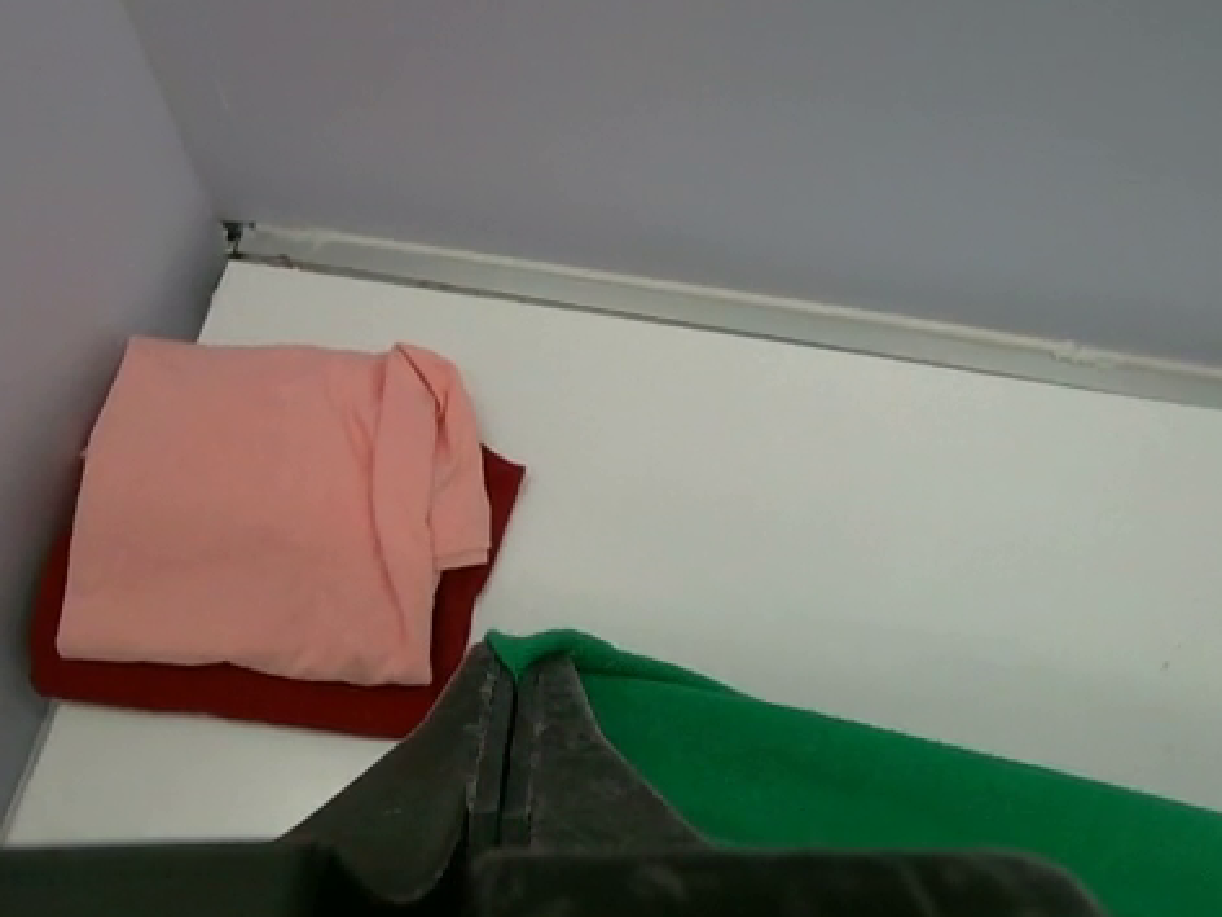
- Would a 14 cm slot accommodate the salmon pink cloth t-shirt seen at (280, 498) widthwise? (yes/no)
- No
- distance camera the salmon pink cloth t-shirt seen at (280, 498)
- Roughly 58.4 cm
